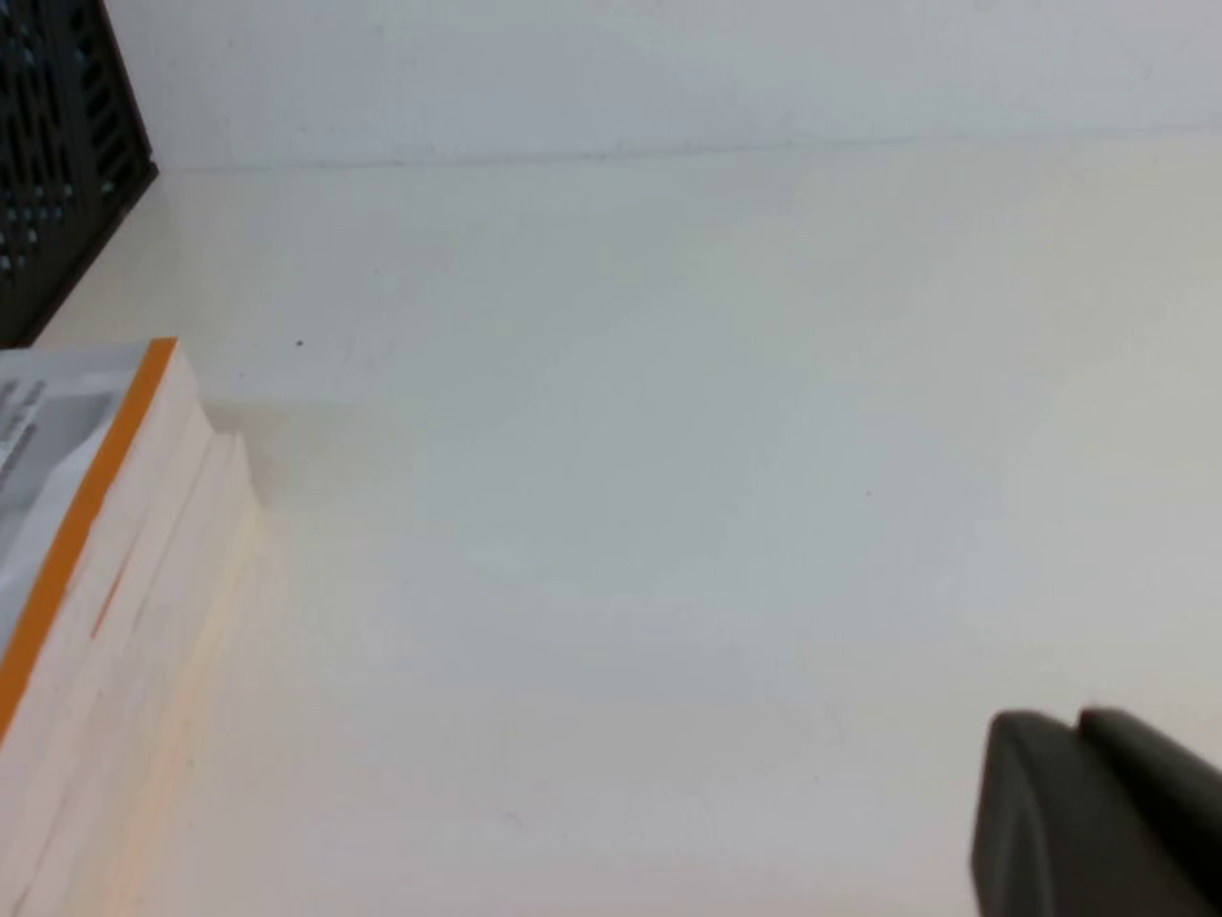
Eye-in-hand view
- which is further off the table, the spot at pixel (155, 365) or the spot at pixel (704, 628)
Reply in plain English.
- It's the spot at pixel (155, 365).
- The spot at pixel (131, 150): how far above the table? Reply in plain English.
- Its height is 1.9 cm.
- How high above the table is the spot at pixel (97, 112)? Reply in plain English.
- It's 4.5 cm up.
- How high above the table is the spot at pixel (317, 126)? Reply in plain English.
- It's 1.9 cm up.
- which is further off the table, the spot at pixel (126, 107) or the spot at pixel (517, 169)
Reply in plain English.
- The spot at pixel (126, 107) is higher.
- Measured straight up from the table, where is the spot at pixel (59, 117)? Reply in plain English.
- It's 5.7 cm up.
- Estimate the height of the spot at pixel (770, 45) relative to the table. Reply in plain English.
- It's 4.8 cm up.
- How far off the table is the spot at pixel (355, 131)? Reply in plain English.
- Its height is 1.6 cm.
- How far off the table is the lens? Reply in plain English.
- It's 24.9 cm up.
